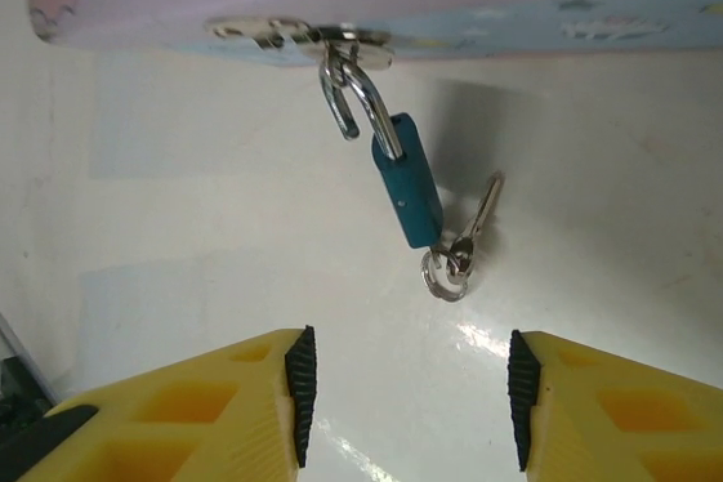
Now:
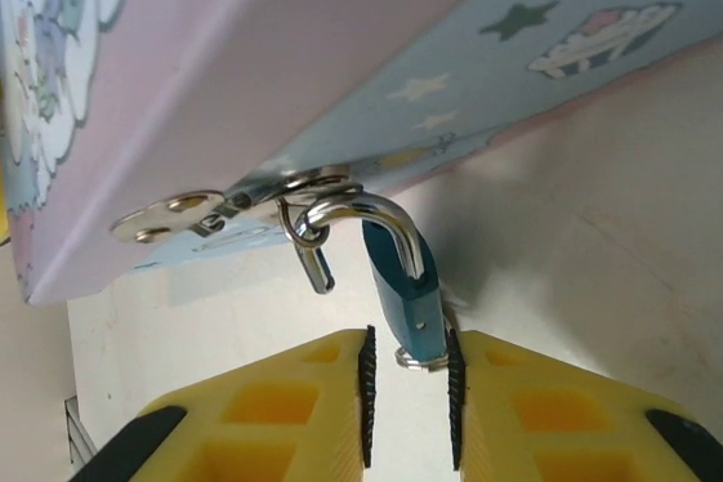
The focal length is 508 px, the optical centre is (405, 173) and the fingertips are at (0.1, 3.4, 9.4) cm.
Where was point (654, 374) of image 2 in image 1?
[671, 279]
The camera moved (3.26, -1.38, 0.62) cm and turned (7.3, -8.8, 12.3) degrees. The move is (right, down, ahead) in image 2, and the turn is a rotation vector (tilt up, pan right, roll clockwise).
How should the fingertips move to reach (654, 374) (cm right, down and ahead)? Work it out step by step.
Match in image 1: (671, 279)
Lens distortion: small
With the camera's turn undone = (671, 279) rotated by (-7.3, 8.8, -12.3) degrees = (817, 286)
Shift in x = 817 − 654 = 163 px
Pixels from centre = 817 − 405 = 412 px
Depth = (focal length × move right − pixels from centre × move ahead) / shift = (508 × 3.26 − 412 × 0.62) / 163 = (1656.08 − 255.44) / 163 = 1400.64 / 163 = 8.6 cm
Right of the camera = (x − centre x) × depth / focal length = (654 − 405) × 8.6 / 508 = 4.2 cm
Down from the camera = (y − centre y) × depth / focal length = (374 − 173) × 8.6 / 508 = 3.4 cm
Offset = (right, down, depth) − fingertips = (4.2, 3.4, 8.6) − (0.1, 3.4, 9.4) = (4.1, 0.0, -0.8) cm
Would the fingertips close on that exact spot? maybe
